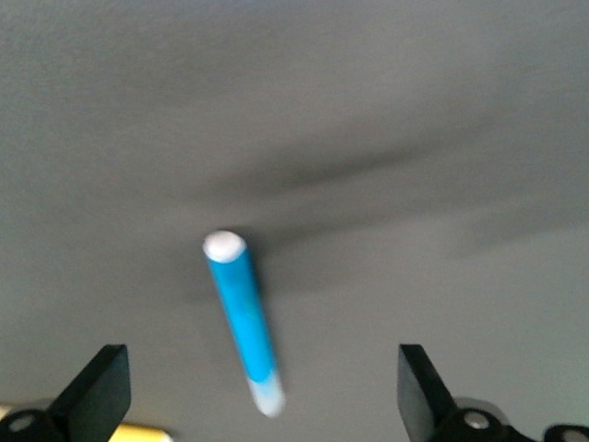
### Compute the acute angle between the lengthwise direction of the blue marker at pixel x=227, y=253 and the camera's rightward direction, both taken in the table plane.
83°

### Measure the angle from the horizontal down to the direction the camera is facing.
49°

